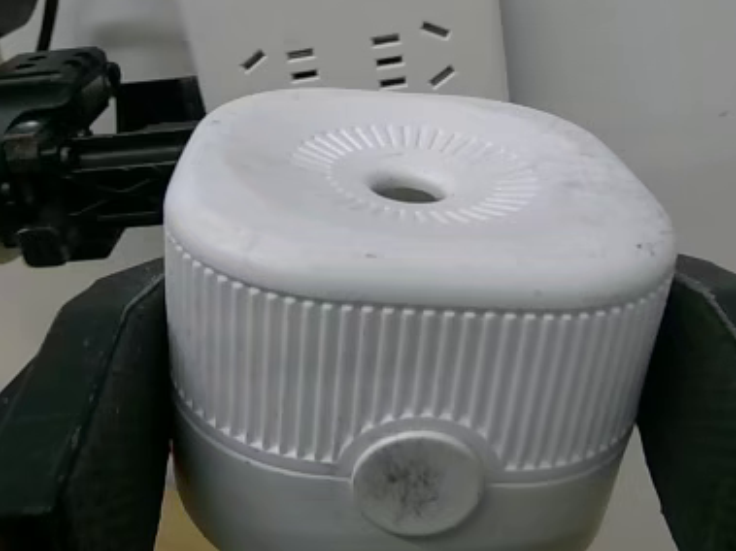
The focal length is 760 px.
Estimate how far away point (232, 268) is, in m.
0.07
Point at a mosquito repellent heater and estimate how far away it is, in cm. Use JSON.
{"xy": [408, 233], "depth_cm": 7.3}
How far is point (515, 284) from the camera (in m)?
0.07
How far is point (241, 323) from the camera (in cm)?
7.2
